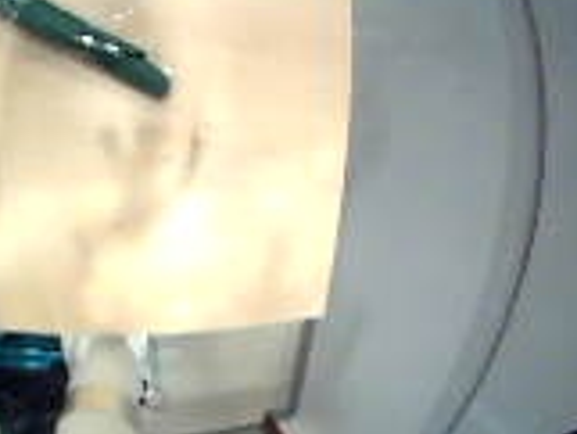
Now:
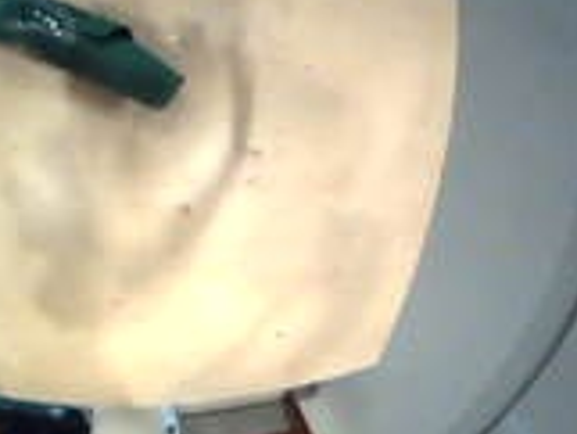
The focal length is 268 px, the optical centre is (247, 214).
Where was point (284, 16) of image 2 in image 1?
[230, 50]
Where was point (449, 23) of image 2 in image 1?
[349, 48]
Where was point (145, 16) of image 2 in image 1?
[153, 40]
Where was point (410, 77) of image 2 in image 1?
[315, 85]
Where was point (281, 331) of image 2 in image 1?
[234, 264]
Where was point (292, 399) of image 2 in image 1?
[271, 422]
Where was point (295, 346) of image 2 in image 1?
[247, 280]
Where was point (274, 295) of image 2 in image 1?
[226, 230]
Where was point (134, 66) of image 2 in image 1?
[146, 74]
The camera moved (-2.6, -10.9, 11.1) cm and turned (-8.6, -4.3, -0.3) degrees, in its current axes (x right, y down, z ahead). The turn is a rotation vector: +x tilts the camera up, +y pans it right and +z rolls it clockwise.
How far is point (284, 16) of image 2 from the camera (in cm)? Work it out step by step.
Match in image 1: (230, 50)
Lens distortion: too large to triangulate
Depth by eye ~ 16.8 cm
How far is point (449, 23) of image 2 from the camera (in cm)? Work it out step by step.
Match in image 1: (349, 48)
Lens distortion: too large to triangulate
Depth by eye ~ 19.8 cm
